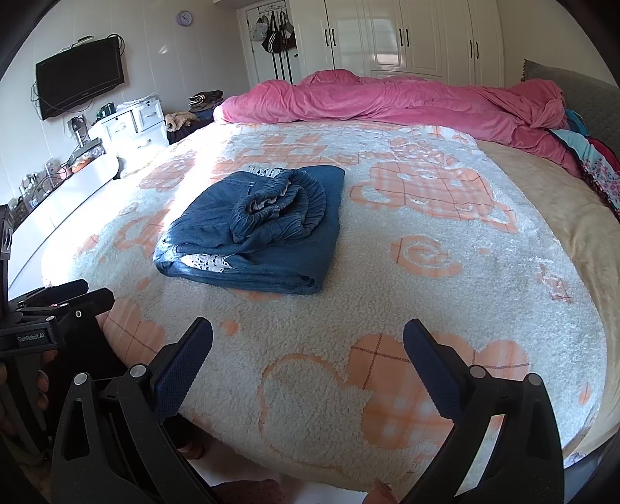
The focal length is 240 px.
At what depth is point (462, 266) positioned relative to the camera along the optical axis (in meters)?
0.197

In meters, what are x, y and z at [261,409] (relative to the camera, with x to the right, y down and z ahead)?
(-0.032, 0.106, 0.137)

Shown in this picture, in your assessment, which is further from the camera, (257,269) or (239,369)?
(257,269)

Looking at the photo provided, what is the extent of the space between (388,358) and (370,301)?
0.051 metres

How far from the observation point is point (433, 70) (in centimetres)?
170.1

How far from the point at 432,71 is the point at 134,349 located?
2.989 meters

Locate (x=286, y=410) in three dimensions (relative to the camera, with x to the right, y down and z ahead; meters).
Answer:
(-0.014, 0.104, 0.134)

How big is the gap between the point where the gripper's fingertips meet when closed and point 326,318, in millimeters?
55

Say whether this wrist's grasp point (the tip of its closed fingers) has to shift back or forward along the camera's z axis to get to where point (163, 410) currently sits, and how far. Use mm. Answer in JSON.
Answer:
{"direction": "back", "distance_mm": 74}

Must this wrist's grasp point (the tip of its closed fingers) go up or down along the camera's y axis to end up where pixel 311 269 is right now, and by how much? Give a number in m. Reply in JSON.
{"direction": "up", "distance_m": 0.025}

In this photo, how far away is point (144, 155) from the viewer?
4.260ft

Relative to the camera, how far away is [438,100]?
0.621 m

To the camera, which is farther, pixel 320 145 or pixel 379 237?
pixel 320 145

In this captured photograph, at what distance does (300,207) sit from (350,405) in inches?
7.70

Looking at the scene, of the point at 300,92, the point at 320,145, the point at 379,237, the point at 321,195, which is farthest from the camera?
the point at 300,92

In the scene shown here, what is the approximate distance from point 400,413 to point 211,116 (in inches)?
101.71

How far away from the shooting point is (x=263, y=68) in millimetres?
2641

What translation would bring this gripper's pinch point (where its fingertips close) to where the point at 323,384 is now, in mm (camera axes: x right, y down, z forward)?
(10, 51, 15)

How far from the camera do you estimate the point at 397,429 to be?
0.114 metres

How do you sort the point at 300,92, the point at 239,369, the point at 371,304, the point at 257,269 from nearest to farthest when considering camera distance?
the point at 239,369
the point at 371,304
the point at 257,269
the point at 300,92

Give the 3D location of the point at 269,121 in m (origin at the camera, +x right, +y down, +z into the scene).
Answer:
(-0.149, -0.523, 0.819)

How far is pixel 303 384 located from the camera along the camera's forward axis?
0.478 ft

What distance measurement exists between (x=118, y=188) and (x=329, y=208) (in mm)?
699

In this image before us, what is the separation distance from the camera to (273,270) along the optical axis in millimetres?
201

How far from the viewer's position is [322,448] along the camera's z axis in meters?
0.114

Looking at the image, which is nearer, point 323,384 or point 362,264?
point 323,384

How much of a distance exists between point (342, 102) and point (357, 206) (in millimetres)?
638
